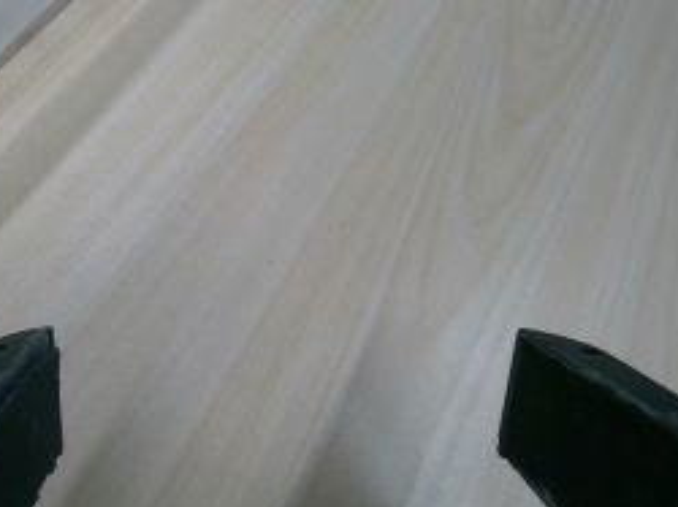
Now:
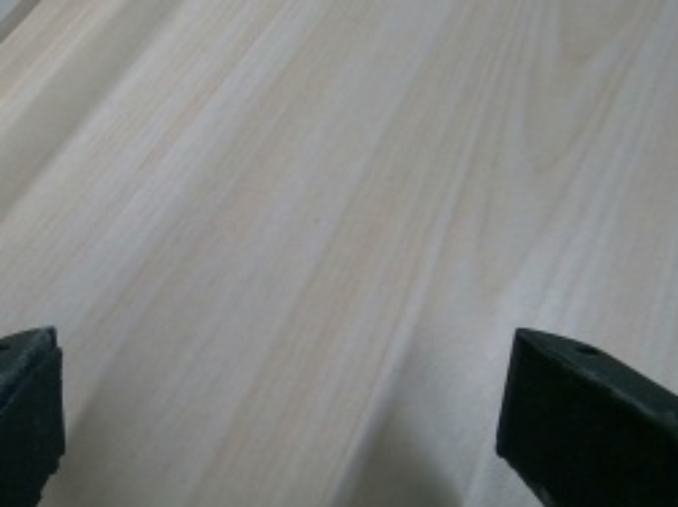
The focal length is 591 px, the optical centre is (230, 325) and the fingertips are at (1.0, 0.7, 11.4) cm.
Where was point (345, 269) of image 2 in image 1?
[296, 309]
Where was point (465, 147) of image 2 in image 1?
[410, 199]
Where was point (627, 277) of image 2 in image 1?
[553, 324]
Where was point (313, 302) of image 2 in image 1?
[264, 338]
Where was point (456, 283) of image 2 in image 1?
[397, 324]
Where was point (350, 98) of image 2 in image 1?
[307, 149]
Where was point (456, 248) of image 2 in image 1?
[399, 292]
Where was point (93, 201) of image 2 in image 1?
[64, 238]
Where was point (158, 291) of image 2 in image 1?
[121, 324]
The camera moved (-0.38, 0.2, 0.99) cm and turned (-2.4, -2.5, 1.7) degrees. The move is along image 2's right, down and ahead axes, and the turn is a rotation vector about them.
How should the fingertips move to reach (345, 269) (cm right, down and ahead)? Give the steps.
Same point in image 1: (296, 309)
Lens distortion: small
Corrected for the turn = (296, 309) rotated by (2.4, 2.5, -1.7) degrees = (322, 282)
Parallax in x = 322 - 345 = -23 px
Pixels from centre = 322 - 230 = 92 px
Depth = (focal length * move right - pixels from centre * move ahead) / parallax = (591 * (-0.38) - 92 * 0.99) / (-23) = (-224.58 - 91.08) / (-23) = -315.66 / (-23) = 13.7 cm
Right of the camera = (x - centre x) * depth / focal length = (345 - 230) * 13.7 / 591 = 2.7 cm
Down from the camera = (y - centre y) * depth / focal length = (269 - 325) * 13.7 / 591 = -1.3 cm
Offset = (right, down, depth) - fingertips = (2.7, -1.3, 13.7) - (1.0, 0.7, 11.4) = (1.7, -2.0, 2.3) cm
Would closing now pinch that exact spot? no
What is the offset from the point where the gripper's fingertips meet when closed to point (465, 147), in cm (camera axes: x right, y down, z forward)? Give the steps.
Same point in image 1: (410, 199)
Lens distortion: small
Corrected for the turn = (410, 199) rotated by (2.4, 2.5, -1.7) degrees = (436, 165)
Parallax in x = 436 - 465 = -29 px
Pixels from centre = 436 - 230 = 206 px
Depth = (focal length * move right - pixels from centre * move ahead) / parallax = (591 * (-0.38) - 206 * 0.99) / (-29) = (-224.58 - 203.94) / (-29) = -428.52 / (-29) = 14.8 cm
Right of the camera = (x - centre x) * depth / focal length = (465 - 230) * 14.8 / 591 = 5.9 cm
Down from the camera = (y - centre y) * depth / focal length = (147 - 325) * 14.8 / 591 = -4.5 cm
Offset = (right, down, depth) - fingertips = (5.9, -4.5, 14.8) - (1.0, 0.7, 11.4) = (4.9, -5.2, 3.4) cm
Would closing now pinch that exact spot? no
